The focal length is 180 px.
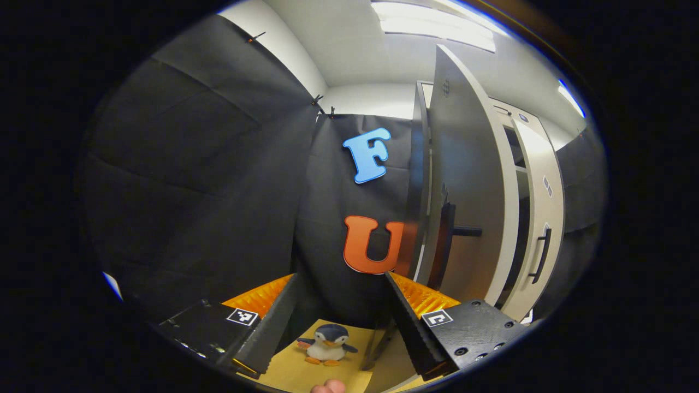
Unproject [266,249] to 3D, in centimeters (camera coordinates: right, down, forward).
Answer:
(-36.4, 25.7, 68.9)

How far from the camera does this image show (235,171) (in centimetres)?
53.3

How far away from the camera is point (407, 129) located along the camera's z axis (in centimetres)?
103.3

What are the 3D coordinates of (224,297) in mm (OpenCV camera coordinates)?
(-466, 422, 432)

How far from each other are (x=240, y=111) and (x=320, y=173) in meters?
0.623

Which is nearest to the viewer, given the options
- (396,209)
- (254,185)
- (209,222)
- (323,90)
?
(209,222)

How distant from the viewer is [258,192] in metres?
0.653

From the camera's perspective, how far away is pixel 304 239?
883mm

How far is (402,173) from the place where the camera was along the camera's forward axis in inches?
38.84

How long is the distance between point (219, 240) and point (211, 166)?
0.939 ft

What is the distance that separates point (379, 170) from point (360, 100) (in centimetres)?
140.0

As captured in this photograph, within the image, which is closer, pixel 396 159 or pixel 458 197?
pixel 458 197

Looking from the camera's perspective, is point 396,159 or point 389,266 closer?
point 389,266

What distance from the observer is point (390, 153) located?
103.5cm

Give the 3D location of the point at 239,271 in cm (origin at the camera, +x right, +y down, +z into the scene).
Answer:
(-42.4, 32.0, 53.2)

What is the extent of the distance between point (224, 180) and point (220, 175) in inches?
1.12

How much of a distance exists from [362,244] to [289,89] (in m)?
1.041

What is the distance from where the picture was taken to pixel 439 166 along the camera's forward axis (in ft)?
1.231

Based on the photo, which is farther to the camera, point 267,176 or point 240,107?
point 267,176

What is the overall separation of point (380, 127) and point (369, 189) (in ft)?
1.688

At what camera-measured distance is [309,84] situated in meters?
1.527

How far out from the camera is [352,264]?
876mm

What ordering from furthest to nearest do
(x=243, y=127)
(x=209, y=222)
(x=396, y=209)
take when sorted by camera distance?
(x=396, y=209)
(x=243, y=127)
(x=209, y=222)
